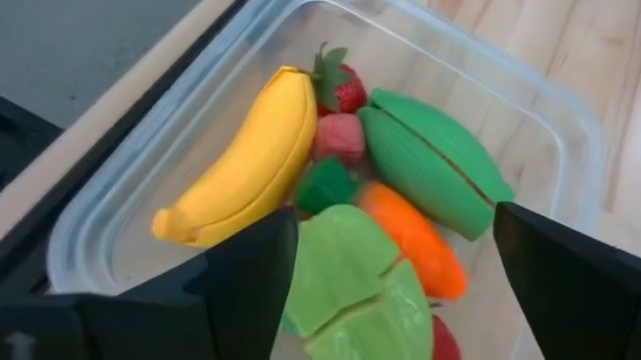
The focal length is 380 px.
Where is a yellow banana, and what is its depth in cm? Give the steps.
Pixel: (242, 189)
Edge pixels: (188, 243), (314, 95)
Size in pixels = √((314 - 188)² + (243 - 95)²) = 194 px
Physical size ≈ 8.7 cm
Distance from the camera = focal length · physical size / size in pixels = 380 · 8.7 / 194 = 17.0 cm
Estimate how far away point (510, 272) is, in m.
0.097
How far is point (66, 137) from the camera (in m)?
0.184
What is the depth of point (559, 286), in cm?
7.6
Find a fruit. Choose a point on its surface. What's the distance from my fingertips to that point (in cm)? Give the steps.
Where the fingertips would meet: pixel (394, 221), depth ≈ 11.0 cm
Fruit: pixel (432, 160), depth ≈ 17.5 cm
Forward = object depth - fingertip depth = 17.5 - 11.0 = 6.5 cm
Right of the fingertips ≈ 2.4 cm
Down from the fingertips ≈ -1.6 cm
Straight-line distance = √(forward² + right² + down²) = √(6.5² + 2.4² + (-1.6)²) = 7.1 cm
